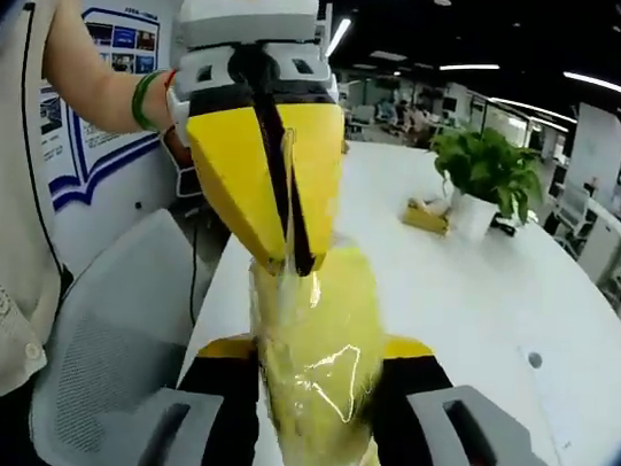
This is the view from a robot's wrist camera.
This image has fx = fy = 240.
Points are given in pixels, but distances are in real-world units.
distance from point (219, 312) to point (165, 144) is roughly 1.64 m
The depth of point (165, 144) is 1.48 m.
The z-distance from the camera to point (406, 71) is 4.35 m.
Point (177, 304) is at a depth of 0.35 m.
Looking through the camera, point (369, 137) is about 4.63 m away.
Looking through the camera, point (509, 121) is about 3.65 m away.
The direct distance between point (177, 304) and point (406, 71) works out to 6.04 m.
